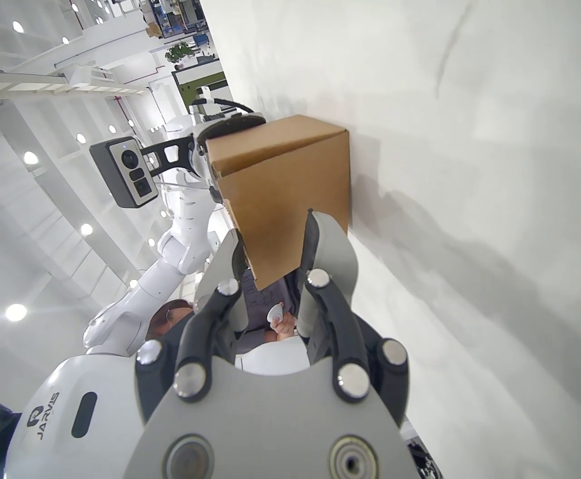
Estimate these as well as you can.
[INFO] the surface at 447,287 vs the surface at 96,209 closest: the surface at 447,287
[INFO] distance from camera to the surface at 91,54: 14.0 feet
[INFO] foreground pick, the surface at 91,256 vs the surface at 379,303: the surface at 379,303
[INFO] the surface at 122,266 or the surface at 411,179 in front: the surface at 411,179
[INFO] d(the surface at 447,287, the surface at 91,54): 23.0 feet
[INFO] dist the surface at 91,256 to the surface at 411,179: 19.4 feet
